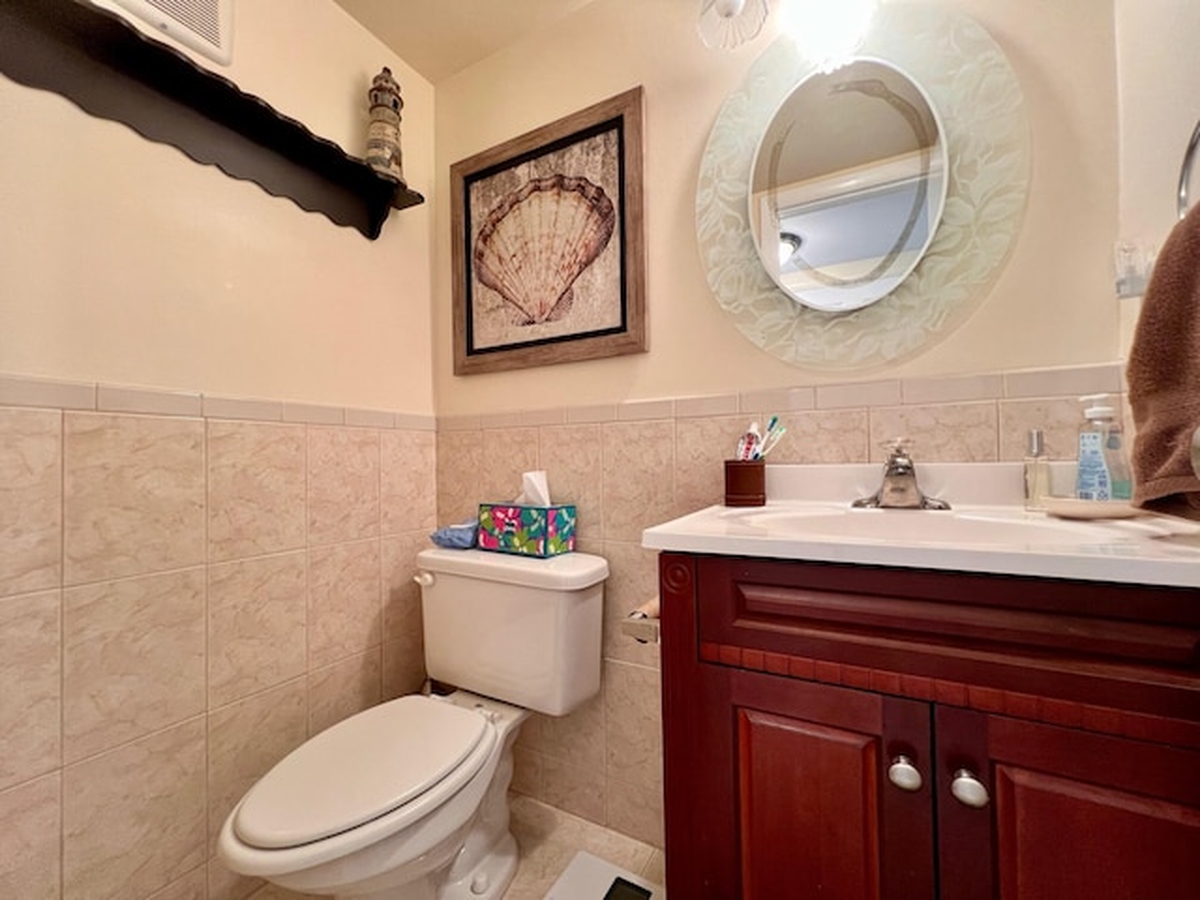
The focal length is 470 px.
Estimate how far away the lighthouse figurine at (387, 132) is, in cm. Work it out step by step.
Edge pixels: (383, 66), (386, 175)
Real span ≈ 29.1 cm
Span in pixels = √((386 − 383)² + (175 − 66)²) = 109 px
Distance from the camera = focal length × real span ÷ span in pixels = 470 × 29.1 ÷ 109 = 125.5 cm
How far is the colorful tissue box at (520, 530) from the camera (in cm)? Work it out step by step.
Edge pixels: (476, 529), (576, 531)
Real span ≈ 25.0 cm
Span in pixels = √((576 − 476)² + (531 − 529)²) = 100 px
Distance from the camera = focal length × real span ÷ span in pixels = 470 × 25.0 ÷ 100 = 117.5 cm
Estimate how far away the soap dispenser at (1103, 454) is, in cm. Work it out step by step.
Edge pixels: (1104, 394), (1103, 500)
Real span ≈ 17.1 cm
Span in pixels = √((1104 − 1103)² + (500 − 394)²) = 106 px
Distance from the camera = focal length × real span ÷ span in pixels = 470 × 17.1 ÷ 106 = 75.8 cm
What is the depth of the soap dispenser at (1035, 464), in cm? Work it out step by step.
Edge pixels: (1037, 428), (1037, 509)
Real span ≈ 13.7 cm
Span in pixels = 509 − 428 = 81 px
Distance from the camera = focal length × real span ÷ span in pixels = 470 × 13.7 ÷ 81 = 79.5 cm
